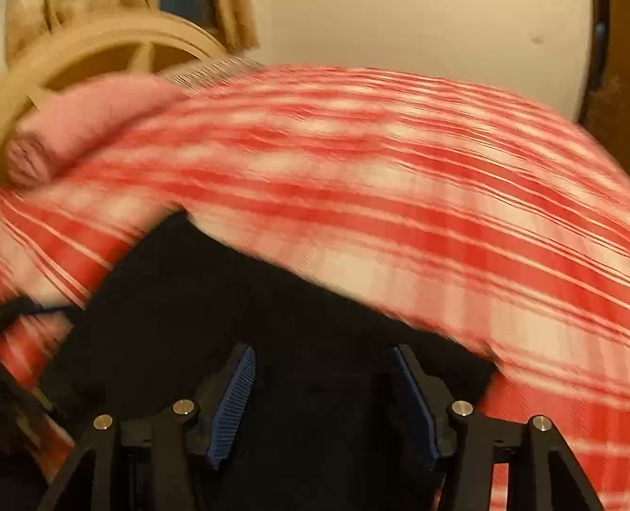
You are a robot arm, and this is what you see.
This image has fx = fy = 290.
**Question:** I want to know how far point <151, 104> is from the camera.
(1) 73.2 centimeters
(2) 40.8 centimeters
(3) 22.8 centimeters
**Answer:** 1

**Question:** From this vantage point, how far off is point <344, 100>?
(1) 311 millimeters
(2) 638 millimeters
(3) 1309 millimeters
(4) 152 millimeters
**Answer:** 2

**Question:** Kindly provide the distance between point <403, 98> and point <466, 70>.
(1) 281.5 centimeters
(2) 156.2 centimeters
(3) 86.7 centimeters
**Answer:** 2

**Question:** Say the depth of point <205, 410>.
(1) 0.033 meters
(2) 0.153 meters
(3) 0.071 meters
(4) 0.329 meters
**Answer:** 3

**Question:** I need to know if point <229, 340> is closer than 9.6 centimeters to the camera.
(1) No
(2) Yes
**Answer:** 1

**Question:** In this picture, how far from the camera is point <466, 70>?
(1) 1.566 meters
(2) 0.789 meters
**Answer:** 1

